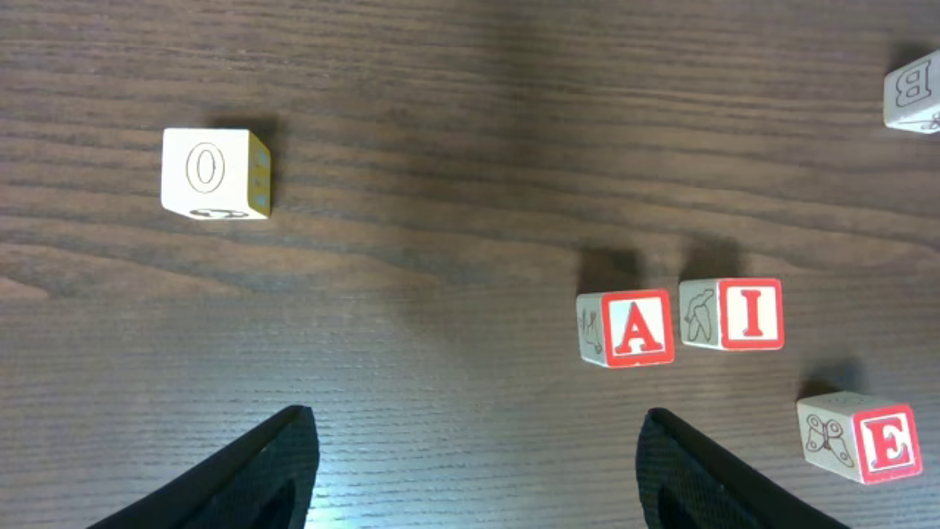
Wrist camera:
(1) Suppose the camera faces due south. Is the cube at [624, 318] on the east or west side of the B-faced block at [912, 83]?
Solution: east
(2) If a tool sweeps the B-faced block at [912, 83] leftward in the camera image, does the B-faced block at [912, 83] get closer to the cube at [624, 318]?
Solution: yes
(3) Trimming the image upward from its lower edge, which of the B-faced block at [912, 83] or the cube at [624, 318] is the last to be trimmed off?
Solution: the B-faced block
